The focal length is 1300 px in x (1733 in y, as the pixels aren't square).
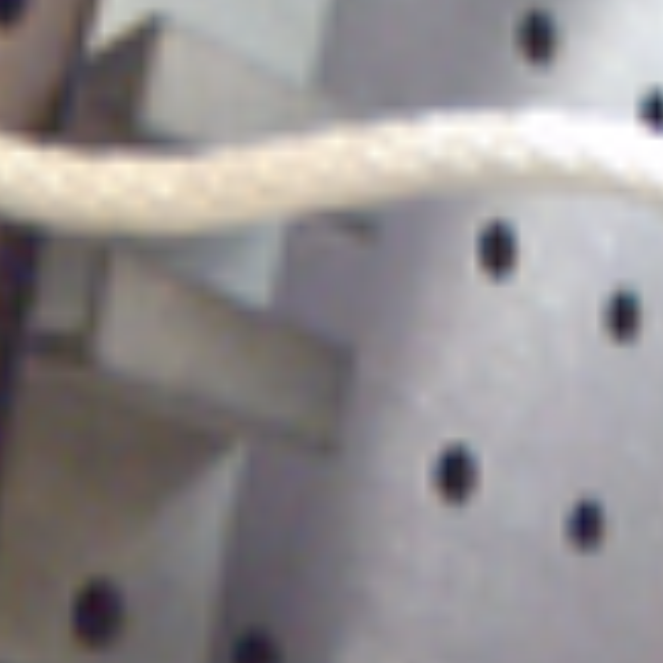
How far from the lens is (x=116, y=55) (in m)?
0.13

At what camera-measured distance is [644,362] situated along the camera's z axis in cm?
19.3

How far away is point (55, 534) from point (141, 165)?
3.8 centimetres

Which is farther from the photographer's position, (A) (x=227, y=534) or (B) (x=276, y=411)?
(A) (x=227, y=534)

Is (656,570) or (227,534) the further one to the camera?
(656,570)

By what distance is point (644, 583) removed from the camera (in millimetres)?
194

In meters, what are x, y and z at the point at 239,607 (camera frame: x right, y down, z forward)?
(-0.012, 0.026, 0.162)

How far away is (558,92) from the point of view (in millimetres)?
185

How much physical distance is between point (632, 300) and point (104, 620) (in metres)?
0.09

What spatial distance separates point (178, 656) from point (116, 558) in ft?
0.04

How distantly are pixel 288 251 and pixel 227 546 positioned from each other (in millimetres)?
29

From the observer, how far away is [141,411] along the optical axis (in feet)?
0.49

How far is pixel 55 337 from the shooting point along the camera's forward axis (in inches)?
5.29

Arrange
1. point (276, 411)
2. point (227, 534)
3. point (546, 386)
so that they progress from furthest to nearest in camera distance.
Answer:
point (546, 386)
point (227, 534)
point (276, 411)

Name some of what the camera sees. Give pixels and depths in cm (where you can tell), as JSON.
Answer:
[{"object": "cable", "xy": [288, 165]}, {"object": "metal bracket", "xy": [214, 362], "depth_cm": 12.9}]

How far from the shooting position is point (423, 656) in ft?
0.57

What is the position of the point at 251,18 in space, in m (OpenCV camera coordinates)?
(-0.010, -0.029, 0.157)

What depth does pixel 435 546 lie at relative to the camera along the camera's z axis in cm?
17.5
